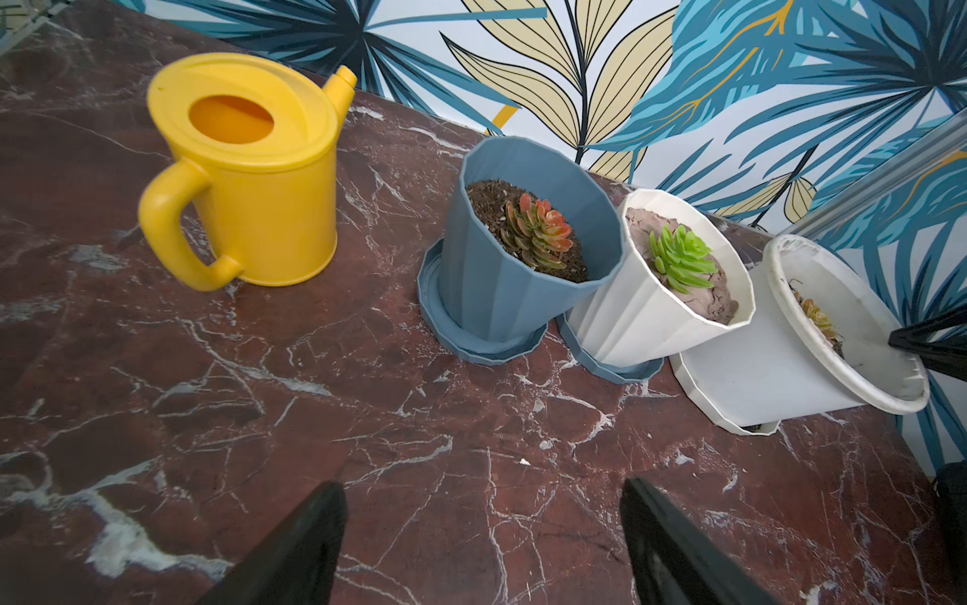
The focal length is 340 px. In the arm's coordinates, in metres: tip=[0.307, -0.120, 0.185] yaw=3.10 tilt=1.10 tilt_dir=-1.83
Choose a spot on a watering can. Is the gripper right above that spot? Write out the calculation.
Watering can: pixel (246, 172)
Going straight down, the gripper lands at: (382, 522)
Gap right in the image ≈ -0.115 m
Gap up in the image ≈ 0.150 m
Image right, in the arm's axes = (cos(yaw), sin(yaw)) = (cos(3.10), sin(3.10)) = (-0.999, 0.042)
Image up, in the arm's axes = (-sin(yaw), cos(yaw)) = (-0.042, -0.999)
Move = gap right × image right + gap up × image up = -0.115 × (-0.999, 0.042) + 0.150 × (-0.042, -0.999) = (0.109, -0.155) m
Target = tip + move = (0.307, -0.120) + (0.109, -0.155) = (0.416, -0.275) m
Length of the move = √(0.109² + (-0.155)²) = 0.189 m
Lined up (within 0.02 m)? 0.189 ≥ 0.02, so no
